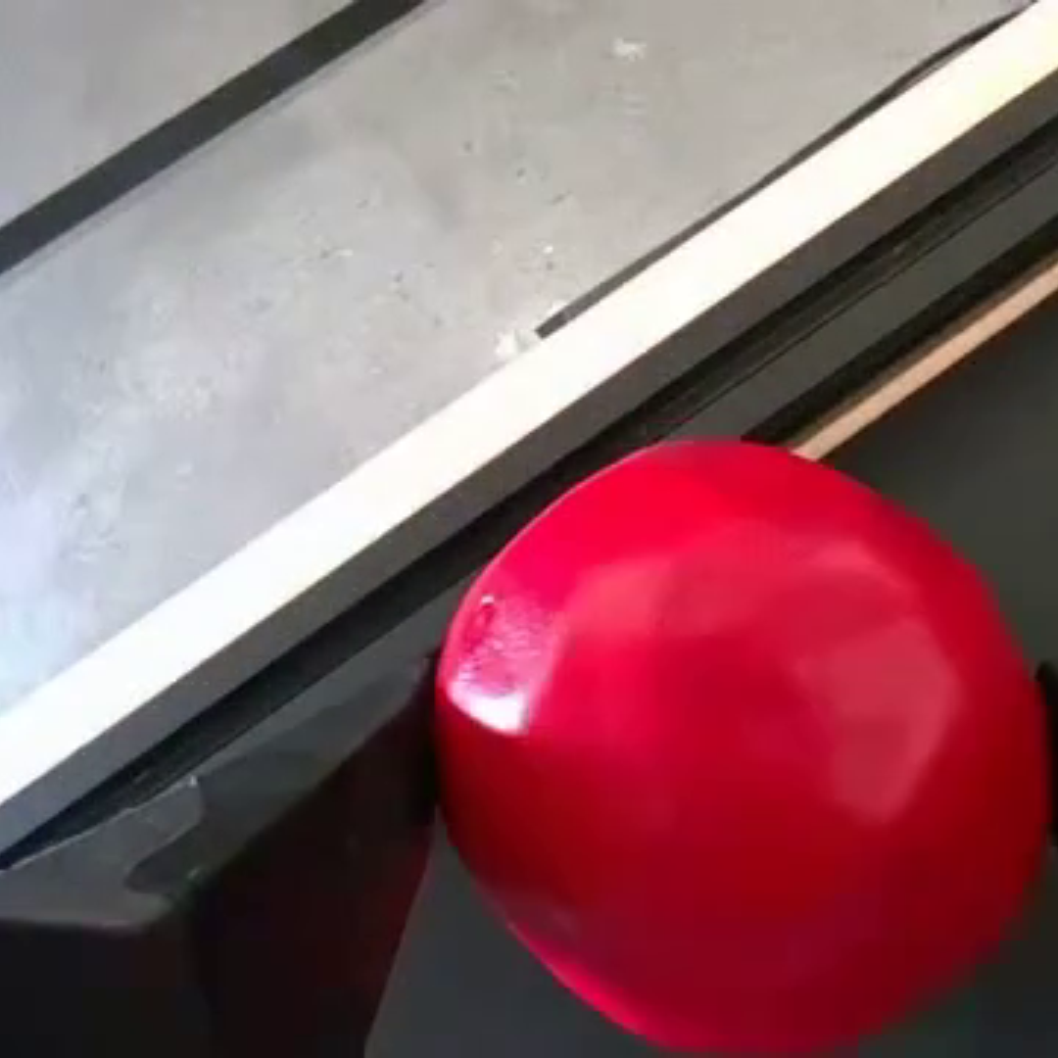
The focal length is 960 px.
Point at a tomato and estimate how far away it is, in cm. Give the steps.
Position in the image: (747, 789)
Edges: (559, 504), (930, 997)
Size in the image = sqrt((930 - 559)**2 + (997 - 504)**2) = 617 px
True size ~ 5.9 cm
Distance from the camera = focal length * true size / size in the image = 960 * 5.9 / 617 = 9.2 cm
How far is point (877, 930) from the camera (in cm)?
8.5
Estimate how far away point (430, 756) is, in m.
0.10
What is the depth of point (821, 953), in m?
0.09
